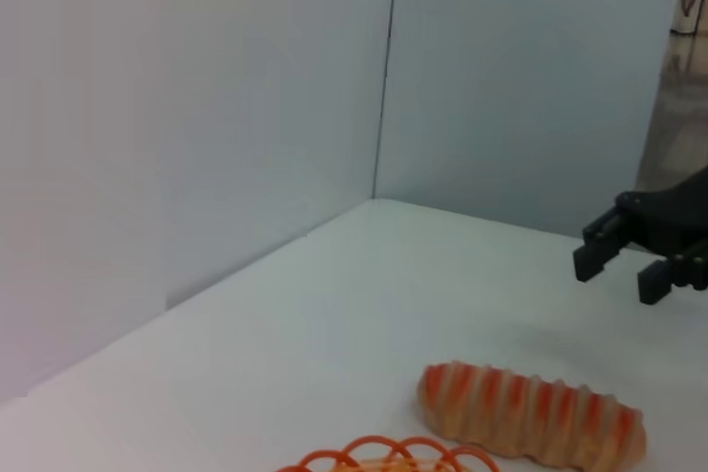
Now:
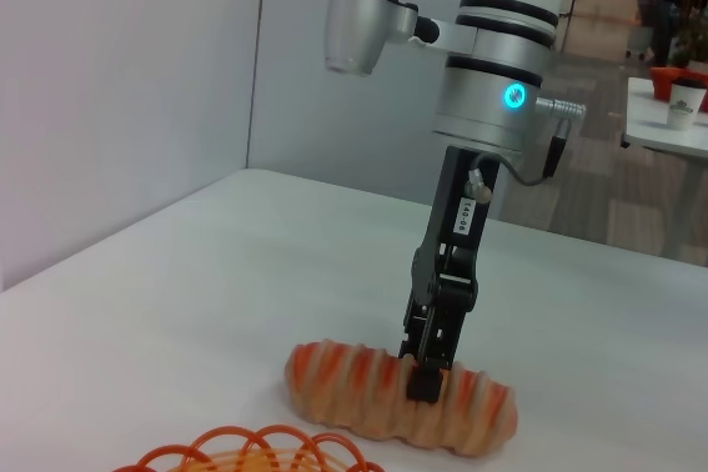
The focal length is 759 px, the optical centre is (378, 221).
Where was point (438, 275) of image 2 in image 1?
moved
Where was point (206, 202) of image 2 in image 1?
[337, 231]
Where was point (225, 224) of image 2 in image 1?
[355, 251]
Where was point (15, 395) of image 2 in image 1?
[183, 402]
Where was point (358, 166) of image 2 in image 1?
[479, 195]
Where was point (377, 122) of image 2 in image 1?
[498, 152]
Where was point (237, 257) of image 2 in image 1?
[368, 282]
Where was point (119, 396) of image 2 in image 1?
[271, 407]
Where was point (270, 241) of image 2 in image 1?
[398, 267]
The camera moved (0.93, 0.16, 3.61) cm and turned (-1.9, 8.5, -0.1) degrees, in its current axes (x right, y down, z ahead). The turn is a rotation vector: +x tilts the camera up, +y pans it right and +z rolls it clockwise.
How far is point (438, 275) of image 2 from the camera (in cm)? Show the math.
Match in image 1: it moved, so can't triangulate
Depth: about 41.1 cm
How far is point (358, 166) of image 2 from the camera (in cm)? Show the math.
Match in image 1: (479, 195)
Lens distortion: small
Corrected for the turn = (479, 195) rotated by (1.9, -8.5, 0.1) degrees = (366, 170)
Shift in x = 366 - 358 = 8 px, too small to triangulate
Depth: about 90.2 cm
